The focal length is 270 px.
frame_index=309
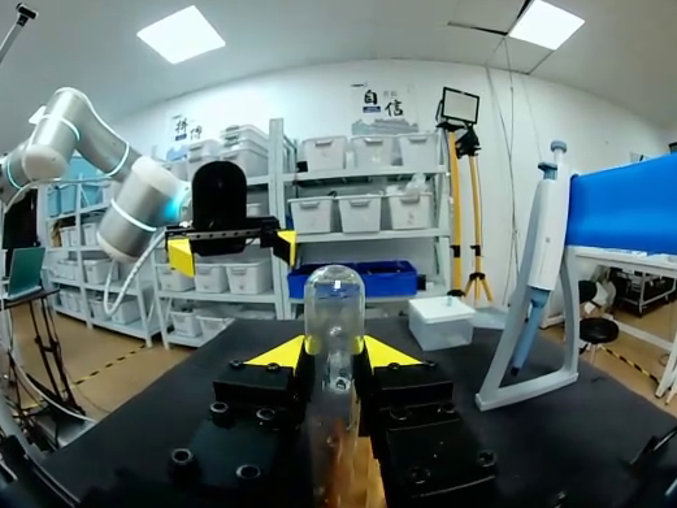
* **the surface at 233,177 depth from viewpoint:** 0.29 m
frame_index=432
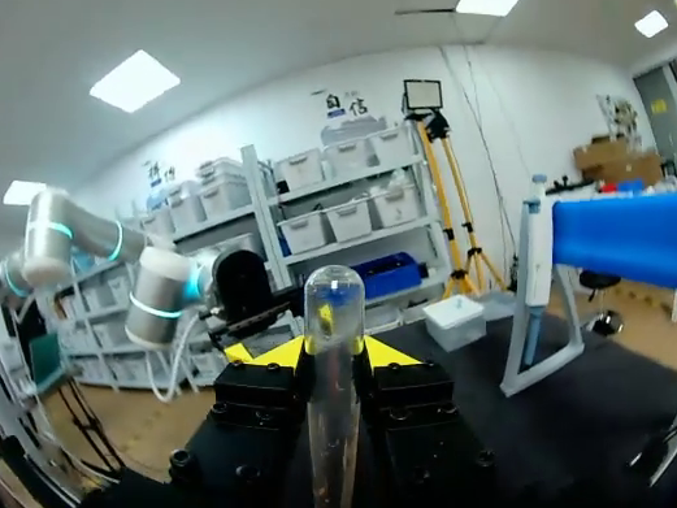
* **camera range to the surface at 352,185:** 2.27 m
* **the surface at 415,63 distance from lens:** 2.15 m
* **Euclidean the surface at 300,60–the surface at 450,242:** 2.06 m
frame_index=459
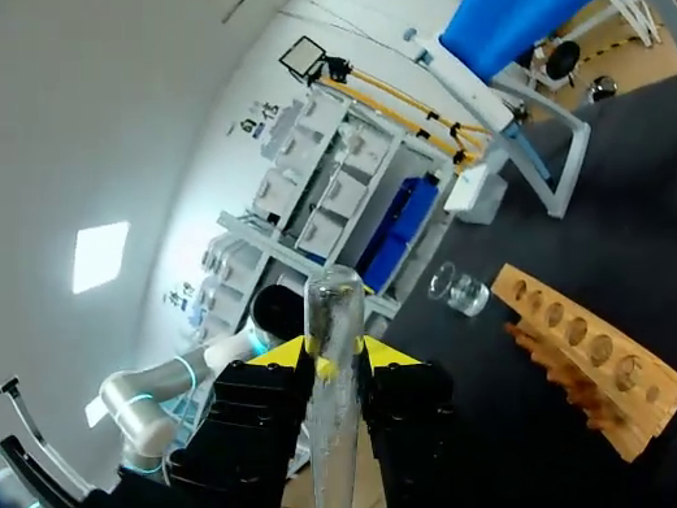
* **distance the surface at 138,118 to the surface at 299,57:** 1.25 m
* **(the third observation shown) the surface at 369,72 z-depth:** 2.06 m
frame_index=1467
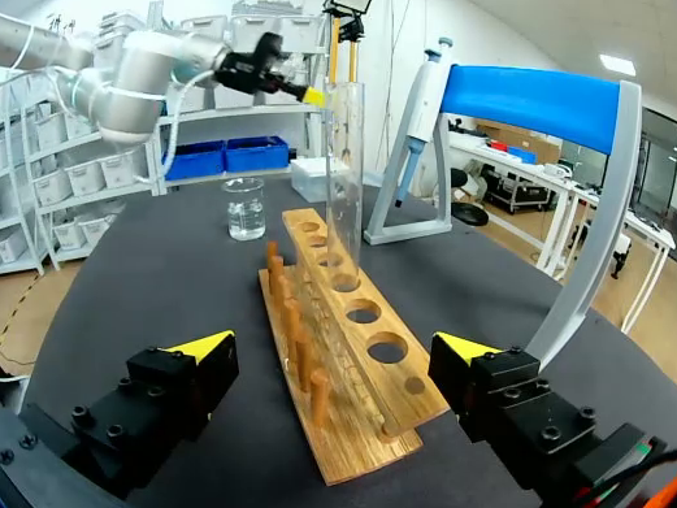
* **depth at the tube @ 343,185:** 0.14 m
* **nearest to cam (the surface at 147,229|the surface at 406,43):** the surface at 147,229
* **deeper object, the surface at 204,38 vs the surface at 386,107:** the surface at 386,107
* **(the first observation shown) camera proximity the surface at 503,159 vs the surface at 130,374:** the surface at 130,374
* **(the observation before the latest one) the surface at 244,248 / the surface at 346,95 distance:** 1.39 m
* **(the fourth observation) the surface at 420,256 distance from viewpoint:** 0.38 m
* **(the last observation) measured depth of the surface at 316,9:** 1.65 m
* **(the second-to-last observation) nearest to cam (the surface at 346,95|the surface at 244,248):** the surface at 346,95
